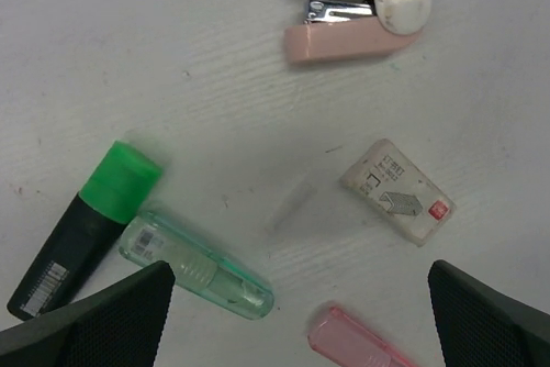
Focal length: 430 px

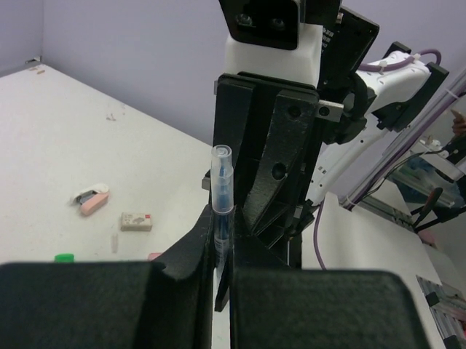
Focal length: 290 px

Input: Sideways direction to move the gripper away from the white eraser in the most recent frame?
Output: Right.
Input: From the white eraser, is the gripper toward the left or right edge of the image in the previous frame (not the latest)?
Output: Left.
